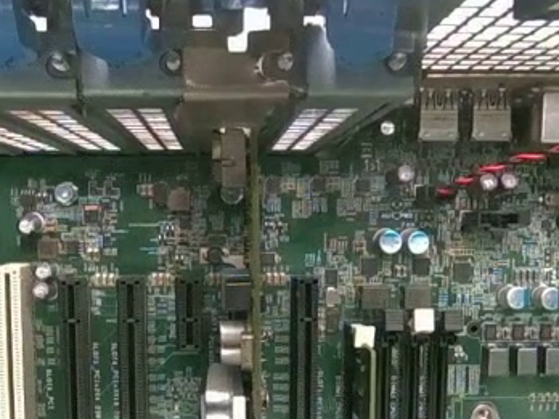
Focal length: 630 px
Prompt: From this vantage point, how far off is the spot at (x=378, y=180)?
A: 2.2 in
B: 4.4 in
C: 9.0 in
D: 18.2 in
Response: C

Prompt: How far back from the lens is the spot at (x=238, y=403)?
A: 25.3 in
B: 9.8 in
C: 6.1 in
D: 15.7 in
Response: C

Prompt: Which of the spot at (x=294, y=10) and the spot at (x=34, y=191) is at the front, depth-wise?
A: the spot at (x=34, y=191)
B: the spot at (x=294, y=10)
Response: B

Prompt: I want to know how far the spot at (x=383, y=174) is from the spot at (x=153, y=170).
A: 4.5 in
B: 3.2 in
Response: B

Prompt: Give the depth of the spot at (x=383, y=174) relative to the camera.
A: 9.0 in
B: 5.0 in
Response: A

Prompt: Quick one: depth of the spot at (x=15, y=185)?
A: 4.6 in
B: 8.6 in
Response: B

